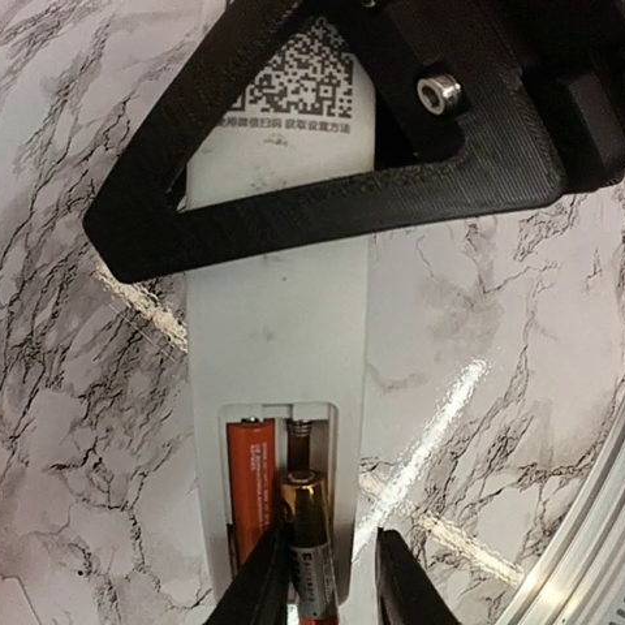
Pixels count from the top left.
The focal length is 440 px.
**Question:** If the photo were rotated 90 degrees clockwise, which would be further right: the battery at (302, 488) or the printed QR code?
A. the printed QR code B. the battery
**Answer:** A.

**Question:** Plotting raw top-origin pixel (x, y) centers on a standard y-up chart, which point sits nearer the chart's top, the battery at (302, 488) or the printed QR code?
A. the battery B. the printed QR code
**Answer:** A.

